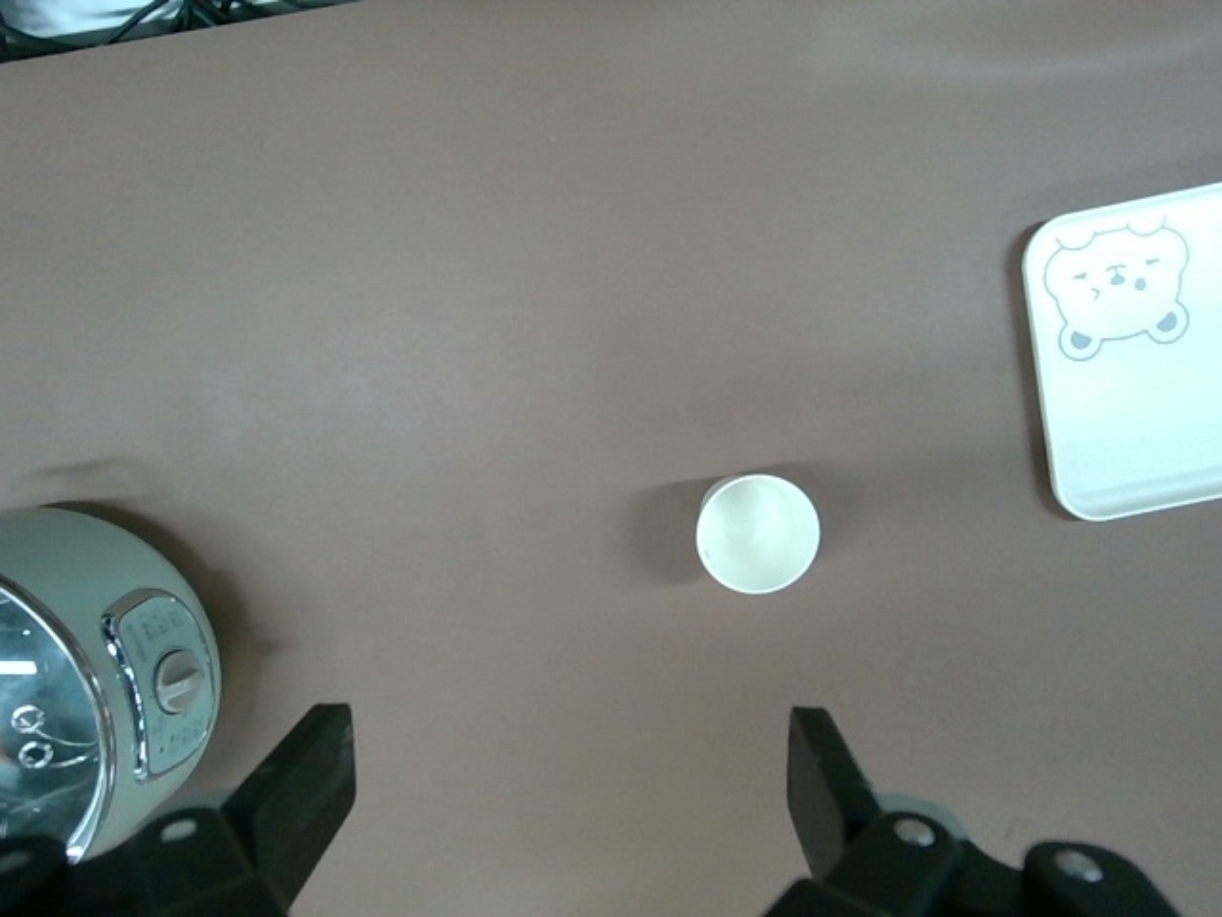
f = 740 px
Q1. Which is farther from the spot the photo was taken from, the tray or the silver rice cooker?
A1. the tray

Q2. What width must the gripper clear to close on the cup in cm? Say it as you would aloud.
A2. eight centimetres

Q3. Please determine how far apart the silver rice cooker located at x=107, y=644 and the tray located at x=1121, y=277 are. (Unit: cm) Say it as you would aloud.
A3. seventy-two centimetres

